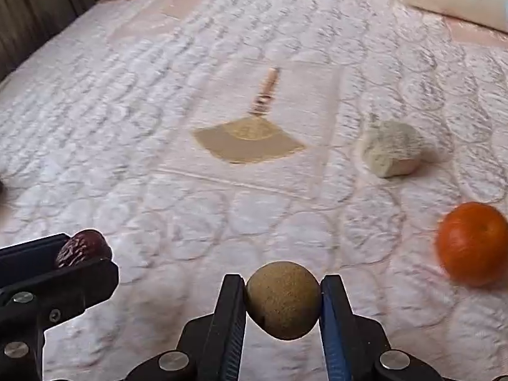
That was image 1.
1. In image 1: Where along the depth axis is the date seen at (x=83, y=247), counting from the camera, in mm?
145
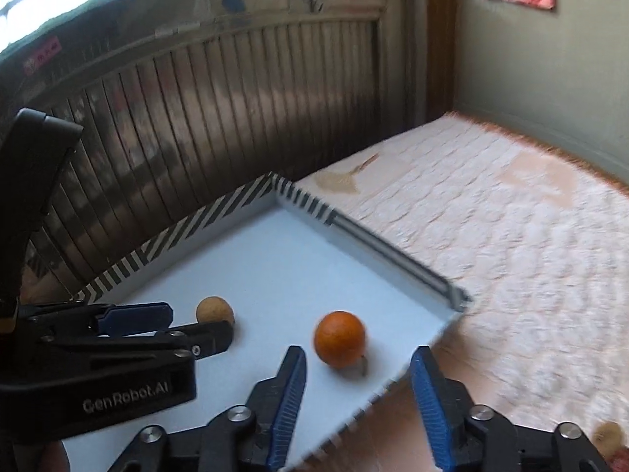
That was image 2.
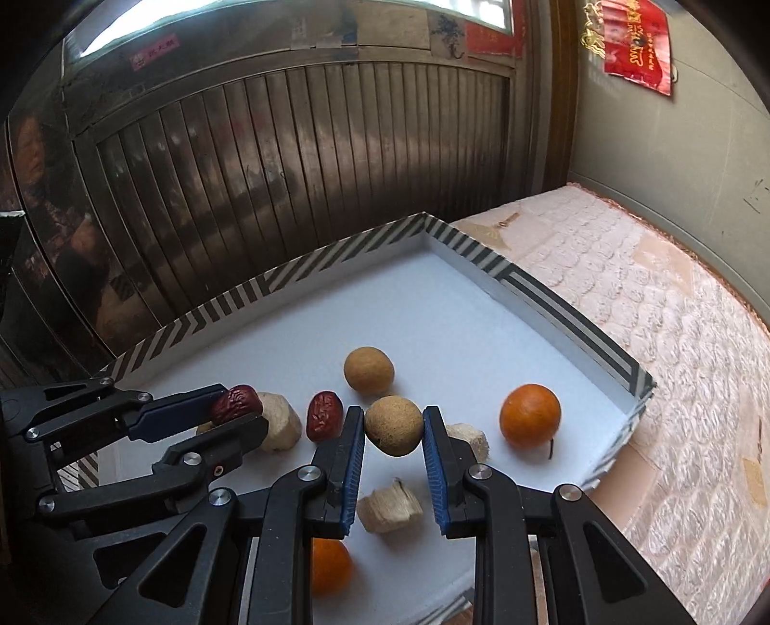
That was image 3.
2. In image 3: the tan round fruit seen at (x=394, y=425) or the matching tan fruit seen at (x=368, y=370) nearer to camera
tan round fruit
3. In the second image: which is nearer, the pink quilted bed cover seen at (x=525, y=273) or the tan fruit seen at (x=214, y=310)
tan fruit
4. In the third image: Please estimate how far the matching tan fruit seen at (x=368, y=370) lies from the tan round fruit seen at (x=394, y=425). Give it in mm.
49
